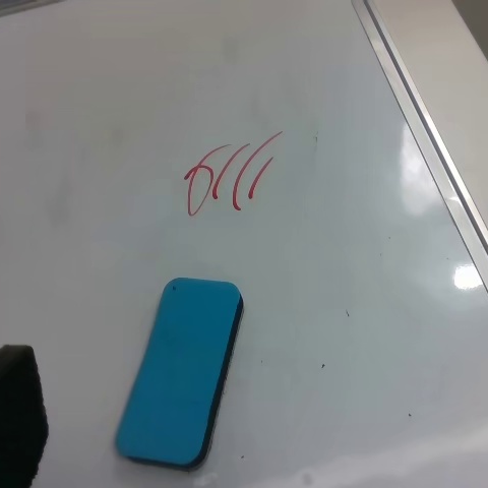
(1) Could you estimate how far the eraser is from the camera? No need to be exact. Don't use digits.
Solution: Thirty-seven centimetres
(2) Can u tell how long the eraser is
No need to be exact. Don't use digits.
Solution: Twelve centimetres
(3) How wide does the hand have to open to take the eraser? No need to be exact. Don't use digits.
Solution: Five centimetres
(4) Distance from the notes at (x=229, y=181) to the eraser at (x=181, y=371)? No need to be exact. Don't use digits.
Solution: Sixteen centimetres
